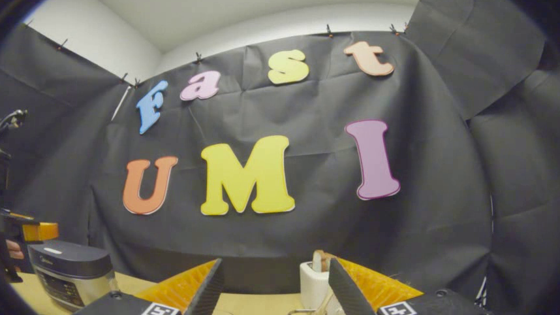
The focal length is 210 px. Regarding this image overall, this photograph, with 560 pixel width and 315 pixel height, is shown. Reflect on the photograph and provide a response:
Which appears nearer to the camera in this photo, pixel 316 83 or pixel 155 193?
pixel 155 193

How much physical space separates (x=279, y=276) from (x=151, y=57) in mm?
2980

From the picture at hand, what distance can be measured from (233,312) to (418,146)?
0.941 metres

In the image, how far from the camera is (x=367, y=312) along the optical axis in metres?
0.069

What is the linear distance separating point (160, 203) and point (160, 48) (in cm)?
275.4

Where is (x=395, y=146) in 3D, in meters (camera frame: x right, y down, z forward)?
(0.444, -0.056, 0.722)

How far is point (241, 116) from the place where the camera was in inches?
36.14

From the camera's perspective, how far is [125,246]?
0.674 meters

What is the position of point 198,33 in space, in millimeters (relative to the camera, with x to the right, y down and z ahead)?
(-1071, -1891, 2171)

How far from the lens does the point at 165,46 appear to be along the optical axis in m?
2.217

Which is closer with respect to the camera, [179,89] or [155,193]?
[155,193]

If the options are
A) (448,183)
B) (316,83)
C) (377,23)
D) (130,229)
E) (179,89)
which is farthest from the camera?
(377,23)

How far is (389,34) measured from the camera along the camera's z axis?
105.2 cm

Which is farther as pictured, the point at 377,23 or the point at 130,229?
the point at 377,23

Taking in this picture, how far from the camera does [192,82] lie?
1.093 metres

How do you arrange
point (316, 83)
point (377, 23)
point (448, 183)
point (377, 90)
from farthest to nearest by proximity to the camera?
point (377, 23), point (316, 83), point (377, 90), point (448, 183)

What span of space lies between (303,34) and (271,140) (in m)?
0.945

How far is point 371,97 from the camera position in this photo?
84.6cm

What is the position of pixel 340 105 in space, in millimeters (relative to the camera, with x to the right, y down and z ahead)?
(264, -261, 870)

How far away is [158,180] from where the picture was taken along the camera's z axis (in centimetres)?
80.0

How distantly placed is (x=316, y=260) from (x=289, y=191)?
0.934 feet

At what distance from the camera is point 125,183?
0.789 meters

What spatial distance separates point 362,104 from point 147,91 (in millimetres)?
1260
